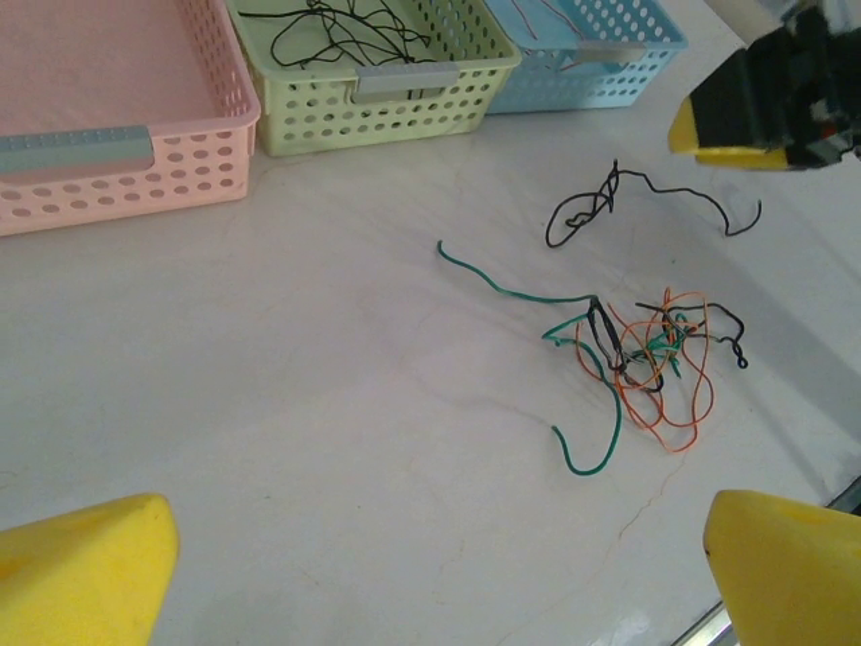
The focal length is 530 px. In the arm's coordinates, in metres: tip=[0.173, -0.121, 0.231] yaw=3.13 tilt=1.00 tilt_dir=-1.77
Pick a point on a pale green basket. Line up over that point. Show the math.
Pale green basket: pixel (330, 106)
Going straight down, the gripper lands at: (324, 591)
Gap right in the picture ≈ -0.032 m
Gap up in the picture ≈ 0.305 m
Picture right, in the arm's axes = (cos(yaw), sin(yaw)) = (cos(3.13), sin(3.13)) = (-1.000, 0.012)
Picture up, in the arm's axes = (-sin(yaw), cos(yaw)) = (-0.012, -1.000)
Move = gap right × picture right + gap up × picture up = -0.032 × (-1.000, 0.012) + 0.305 × (-0.012, -1.000) = (0.028, -0.305) m
New position = tip + move = (0.173, -0.121) + (0.028, -0.305) = (0.201, -0.426) m
Distance to move = √(0.028² + (-0.305)²) = 0.306 m
Already lined up (within 0.02 m)? 0.306 ≥ 0.02, so no
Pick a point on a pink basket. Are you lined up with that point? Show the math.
Pink basket: pixel (129, 108)
Going straight down, the gripper lands at: (324, 591)
Gap right in the picture ≈ -0.175 m
Gap up in the picture ≈ 0.315 m
Picture right, in the arm's axes = (cos(yaw), sin(yaw)) = (cos(3.13), sin(3.13)) = (-1.000, 0.012)
Picture up, in the arm's axes = (-sin(yaw), cos(yaw)) = (-0.012, -1.000)
Move = gap right × picture right + gap up × picture up = -0.175 × (-1.000, 0.012) + 0.315 × (-0.012, -1.000) = (0.171, -0.317) m
New position = tip + move = (0.173, -0.121) + (0.171, -0.317) = (0.344, -0.438) m
Distance to move = √(0.171² + (-0.317)²) = 0.360 m
Lined up (within 0.02 m)? 0.360 ≥ 0.02, so no
